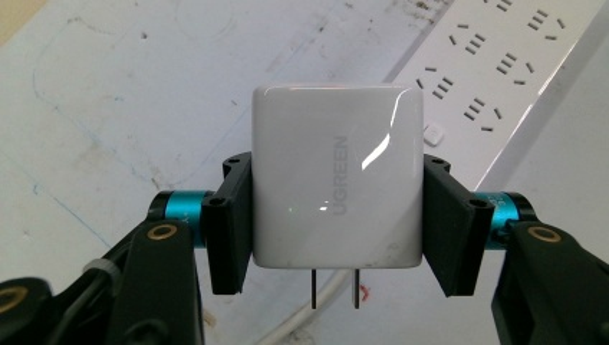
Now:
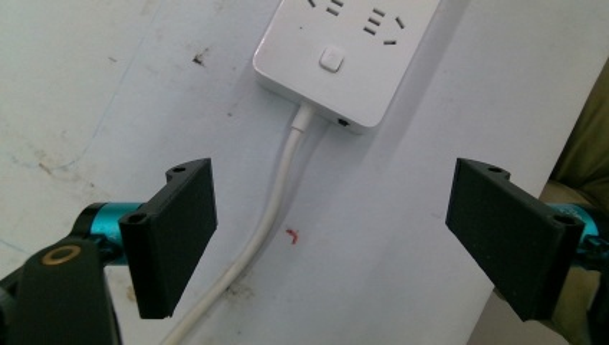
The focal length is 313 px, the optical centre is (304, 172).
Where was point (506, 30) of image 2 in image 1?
[594, 135]
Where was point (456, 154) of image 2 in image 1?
hidden
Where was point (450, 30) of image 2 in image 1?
[538, 127]
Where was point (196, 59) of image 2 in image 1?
hidden
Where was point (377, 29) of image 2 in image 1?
[476, 116]
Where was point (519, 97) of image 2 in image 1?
[606, 198]
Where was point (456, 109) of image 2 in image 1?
[539, 200]
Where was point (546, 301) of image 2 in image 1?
on the gripper
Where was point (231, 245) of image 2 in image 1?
[303, 288]
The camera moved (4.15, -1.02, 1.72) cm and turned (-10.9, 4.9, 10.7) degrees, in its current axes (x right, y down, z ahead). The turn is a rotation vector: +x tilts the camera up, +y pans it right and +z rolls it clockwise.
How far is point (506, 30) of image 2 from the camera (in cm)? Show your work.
Same point in image 1: (594, 135)
Lens distortion: small
Without the rotation = (594, 135) rotated by (10.9, -4.9, -10.7) degrees = (545, 27)
Shift in x = 545 - 506 = 39 px
Pixels from centre = 545 - 304 = 241 px
Depth = (focal length · move right - pixels from centre · move ahead) / shift = (313 · 4.15 - 241 · 1.72) / 39 = (1298.95 - 414.52) / 39 = 884.43 / 39 = 22.7 cm
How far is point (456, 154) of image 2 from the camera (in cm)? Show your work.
Same point in image 1: hidden, so can't triangulate
Depth ≈ 22.0 cm
